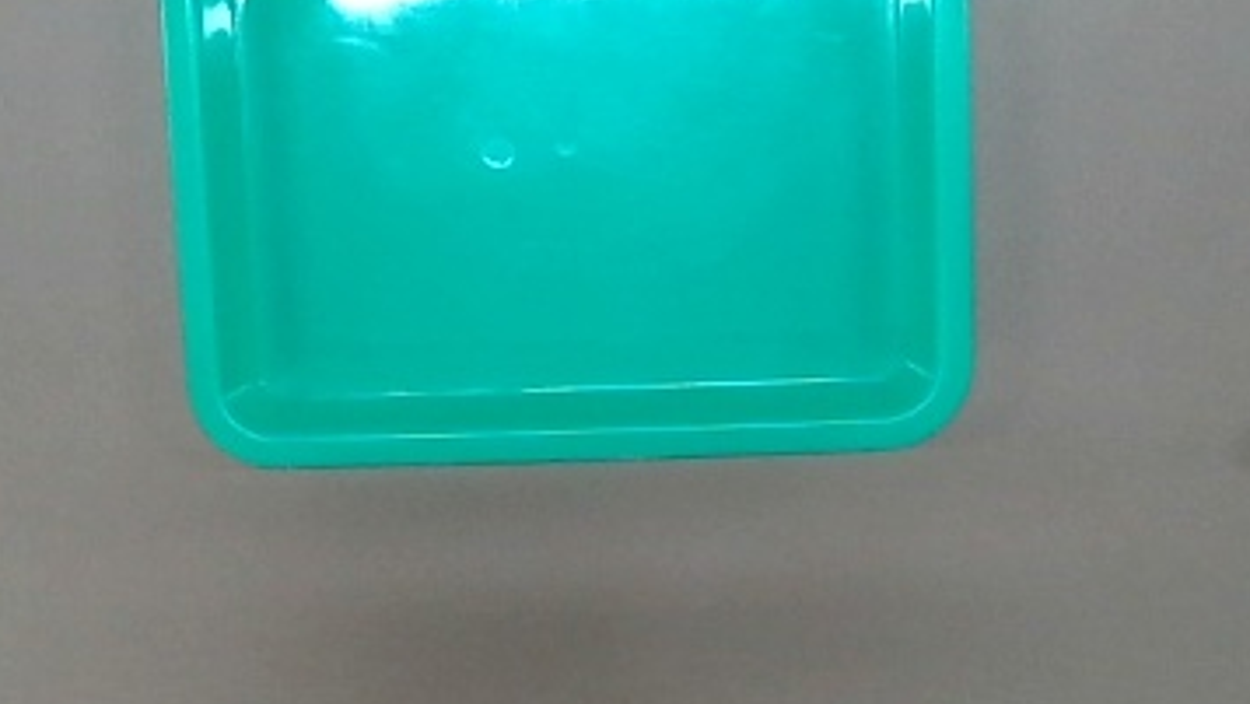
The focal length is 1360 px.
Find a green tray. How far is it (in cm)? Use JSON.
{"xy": [572, 124], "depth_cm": 59.1}
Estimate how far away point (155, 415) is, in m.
0.615
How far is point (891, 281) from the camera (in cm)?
58.3
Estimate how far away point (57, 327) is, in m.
0.614
